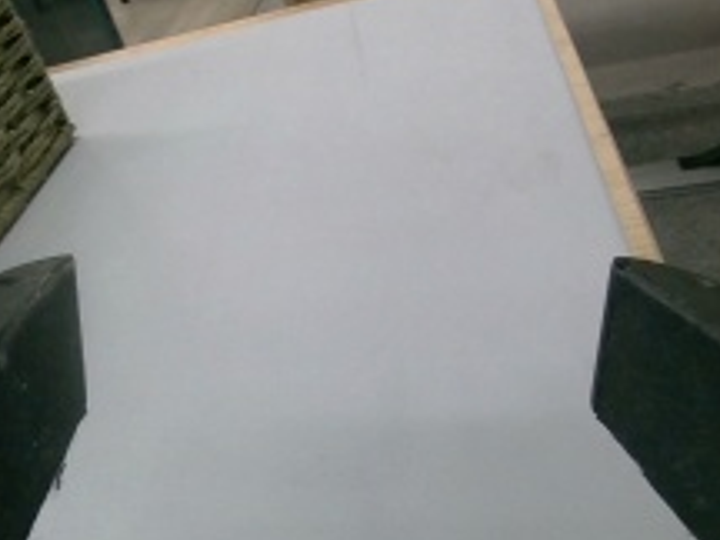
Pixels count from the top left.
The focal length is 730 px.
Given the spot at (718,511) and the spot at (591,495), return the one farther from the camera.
Probably the spot at (591,495).
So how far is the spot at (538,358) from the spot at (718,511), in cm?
Roughly 9.4 centimeters.
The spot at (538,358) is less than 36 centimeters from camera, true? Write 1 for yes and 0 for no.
1
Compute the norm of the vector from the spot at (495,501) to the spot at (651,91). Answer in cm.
156.4 centimeters
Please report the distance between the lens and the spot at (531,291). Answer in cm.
19.5 centimeters, roughly.
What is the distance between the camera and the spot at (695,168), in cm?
Close to 131.8 centimeters.
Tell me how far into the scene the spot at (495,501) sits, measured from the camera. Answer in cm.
Roughly 14.9 centimeters.
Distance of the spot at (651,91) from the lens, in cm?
154.8 centimeters or so.
